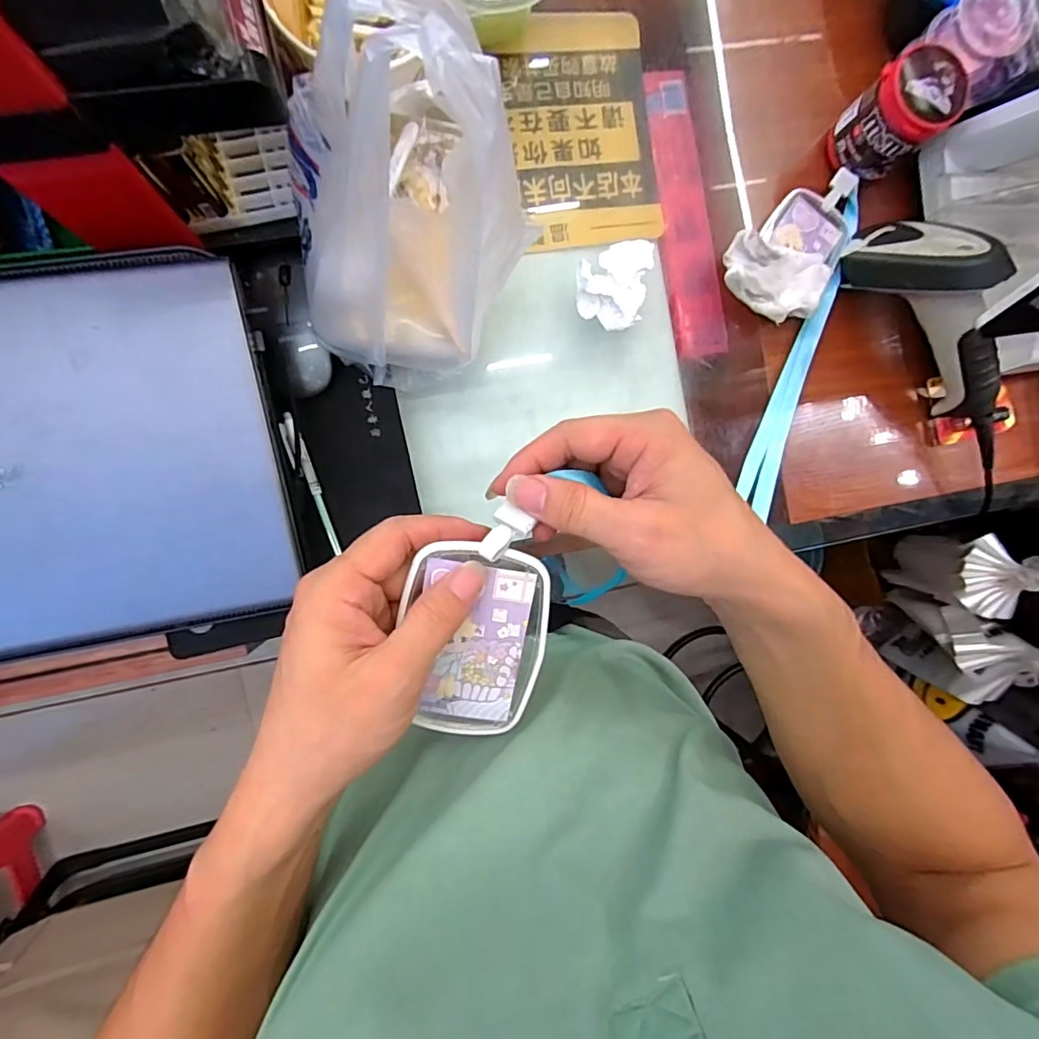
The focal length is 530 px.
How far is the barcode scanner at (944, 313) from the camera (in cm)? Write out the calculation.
Endpoints: (933, 222), (933, 417)
Actual size ≈ 16.0 cm
Size in the image = 417 - 222 = 195 px
Depth = focal length · actual size / size in the image = 530 · 16.0 / 195 = 43.5 cm
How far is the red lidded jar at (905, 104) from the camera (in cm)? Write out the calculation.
Endpoints: (830, 163), (961, 63)
Actual size ≈ 13.6 cm
Size in the image = √((961 - 830)² + (163 - 63)²) = 165 px
Depth = focal length · actual size / size in the image = 530 · 13.6 / 165 = 43.7 cm
